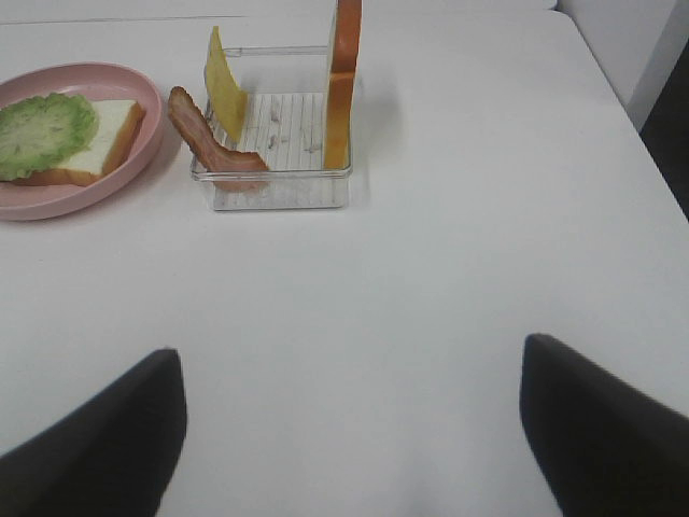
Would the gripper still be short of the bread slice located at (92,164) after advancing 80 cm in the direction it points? no
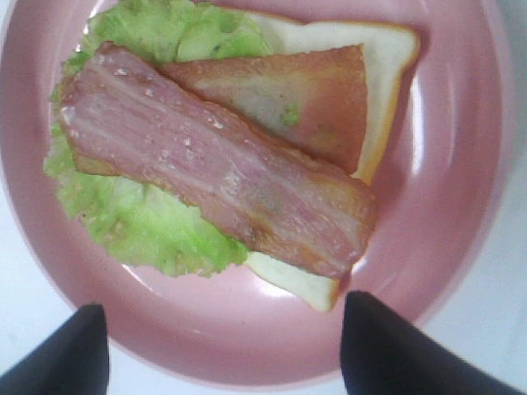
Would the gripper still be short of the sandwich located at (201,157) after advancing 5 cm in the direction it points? yes
